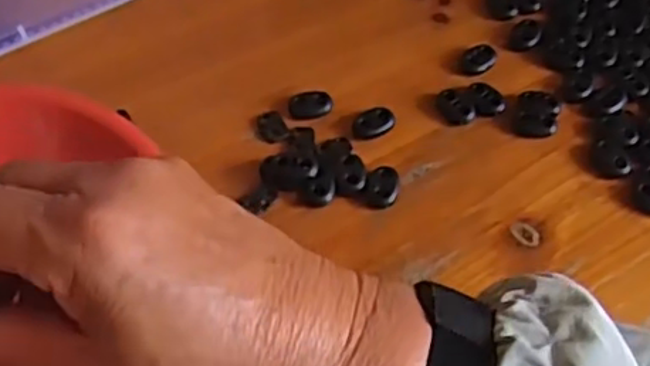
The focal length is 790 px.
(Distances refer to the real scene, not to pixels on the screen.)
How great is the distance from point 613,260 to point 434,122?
0.358ft

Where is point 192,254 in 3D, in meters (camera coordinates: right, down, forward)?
(-0.037, 0.020, 0.228)

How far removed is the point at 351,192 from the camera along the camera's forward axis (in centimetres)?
37.2

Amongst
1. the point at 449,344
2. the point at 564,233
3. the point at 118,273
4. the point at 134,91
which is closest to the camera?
the point at 118,273

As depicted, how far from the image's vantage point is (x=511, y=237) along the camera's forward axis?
1.188 feet

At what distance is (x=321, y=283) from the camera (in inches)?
9.79

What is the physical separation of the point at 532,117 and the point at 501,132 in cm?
1.8

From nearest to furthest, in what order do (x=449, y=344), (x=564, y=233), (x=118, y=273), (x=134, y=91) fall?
(x=118, y=273) → (x=449, y=344) → (x=564, y=233) → (x=134, y=91)

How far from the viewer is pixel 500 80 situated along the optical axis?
408mm

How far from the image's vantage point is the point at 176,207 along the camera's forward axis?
0.765ft

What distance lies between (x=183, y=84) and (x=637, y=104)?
23.5 centimetres

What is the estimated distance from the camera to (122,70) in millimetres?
419

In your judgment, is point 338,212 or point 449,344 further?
point 338,212

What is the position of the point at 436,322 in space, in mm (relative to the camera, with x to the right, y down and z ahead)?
(35, 44, 251)

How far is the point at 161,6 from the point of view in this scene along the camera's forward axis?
1.458ft

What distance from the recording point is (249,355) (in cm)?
22.9

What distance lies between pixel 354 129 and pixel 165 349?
19.5 cm

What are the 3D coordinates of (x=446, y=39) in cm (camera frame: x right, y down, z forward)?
(6.6, -7.9, 42.8)

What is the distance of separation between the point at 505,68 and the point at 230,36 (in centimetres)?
15.0

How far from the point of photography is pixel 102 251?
216 mm

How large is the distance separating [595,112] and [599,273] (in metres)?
0.088

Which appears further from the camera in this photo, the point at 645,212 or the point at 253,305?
the point at 645,212

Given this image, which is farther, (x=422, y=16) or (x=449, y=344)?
(x=422, y=16)
